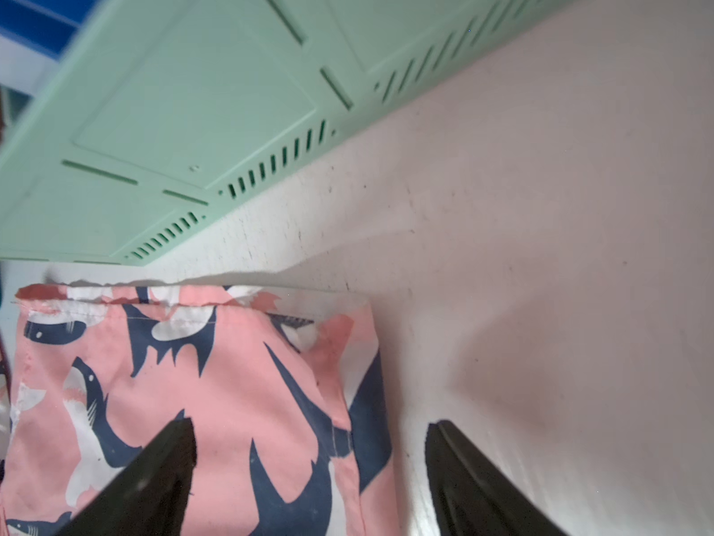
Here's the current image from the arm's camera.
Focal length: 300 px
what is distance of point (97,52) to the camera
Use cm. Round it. 6 cm
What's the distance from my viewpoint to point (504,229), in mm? 112 mm
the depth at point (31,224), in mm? 105 mm
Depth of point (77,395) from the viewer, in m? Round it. 0.19 m
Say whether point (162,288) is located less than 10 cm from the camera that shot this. no
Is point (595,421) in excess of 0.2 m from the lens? no
